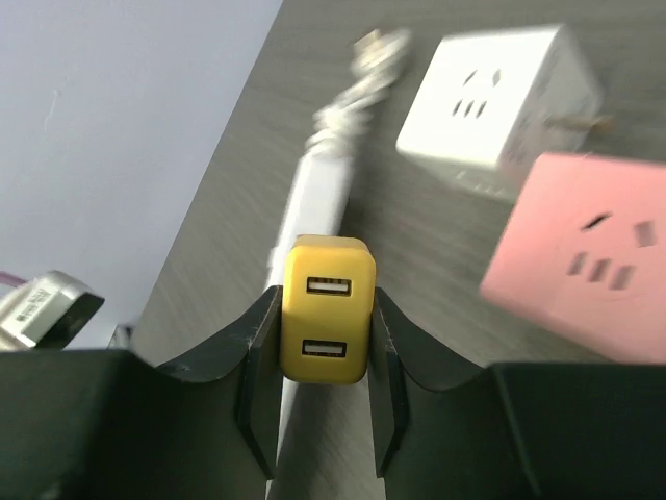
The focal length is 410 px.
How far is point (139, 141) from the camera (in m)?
0.52
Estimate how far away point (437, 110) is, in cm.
18.4
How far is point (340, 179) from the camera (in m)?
0.27
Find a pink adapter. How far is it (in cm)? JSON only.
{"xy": [577, 268], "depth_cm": 12.5}
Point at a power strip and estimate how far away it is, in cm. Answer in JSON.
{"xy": [503, 96], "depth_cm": 16.1}
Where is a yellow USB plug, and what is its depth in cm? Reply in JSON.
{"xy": [329, 270], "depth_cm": 11.3}
